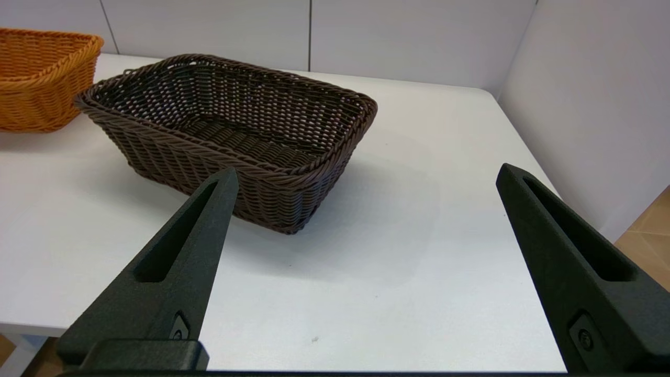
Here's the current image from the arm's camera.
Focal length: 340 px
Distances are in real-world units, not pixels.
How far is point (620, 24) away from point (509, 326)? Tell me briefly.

They're about 39.0 cm apart.

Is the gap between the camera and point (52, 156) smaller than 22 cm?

Nope

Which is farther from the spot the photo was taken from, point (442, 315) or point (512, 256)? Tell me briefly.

Point (512, 256), I'd say.

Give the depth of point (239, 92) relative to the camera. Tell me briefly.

It's about 46.8 cm away.

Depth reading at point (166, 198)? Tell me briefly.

Point (166, 198) sits about 38.1 cm away.

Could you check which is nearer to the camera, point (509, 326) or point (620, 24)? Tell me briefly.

Closer: point (509, 326)

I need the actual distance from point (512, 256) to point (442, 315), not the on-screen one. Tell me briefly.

It's about 11.4 cm.

